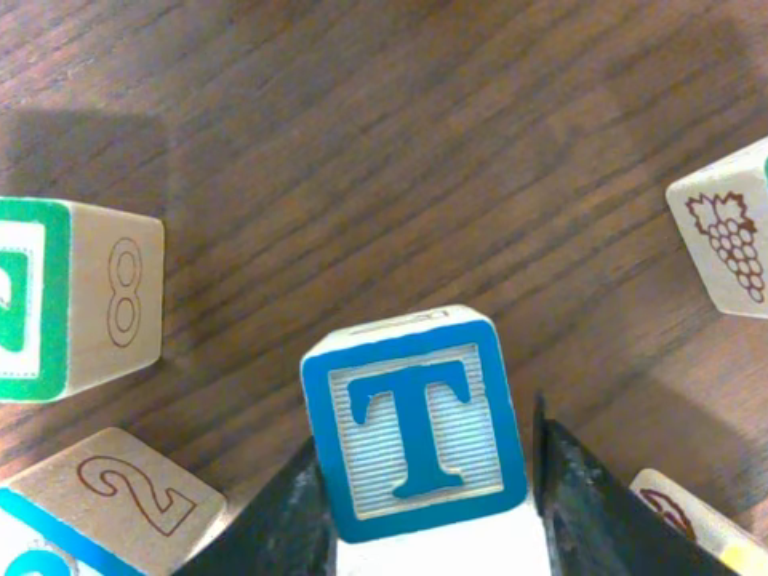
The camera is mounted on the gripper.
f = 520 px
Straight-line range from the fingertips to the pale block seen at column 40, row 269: 0.070 m.
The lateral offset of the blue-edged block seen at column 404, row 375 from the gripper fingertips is 0.003 m to the left.
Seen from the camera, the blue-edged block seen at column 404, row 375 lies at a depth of 0.076 m.
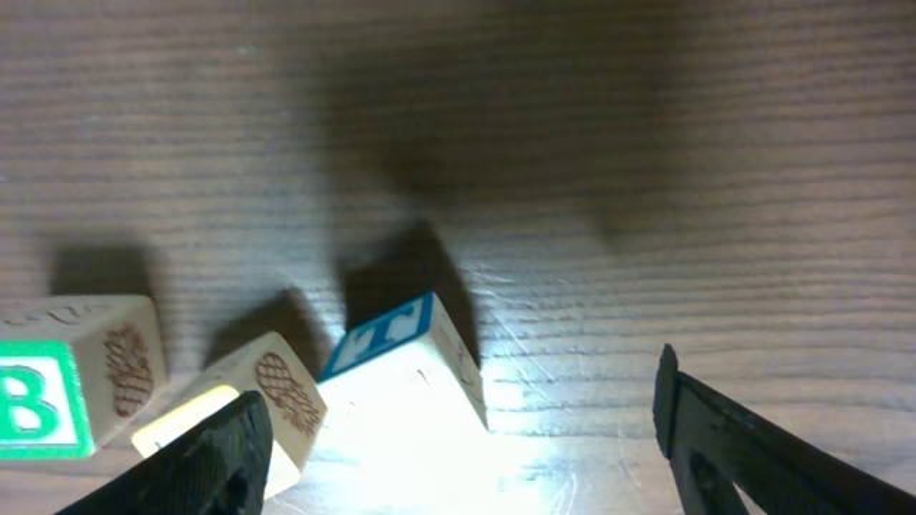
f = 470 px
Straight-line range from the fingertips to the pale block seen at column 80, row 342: 0.086 m.
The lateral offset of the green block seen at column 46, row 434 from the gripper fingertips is 0.094 m to the left.
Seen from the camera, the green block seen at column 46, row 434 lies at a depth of 0.106 m.
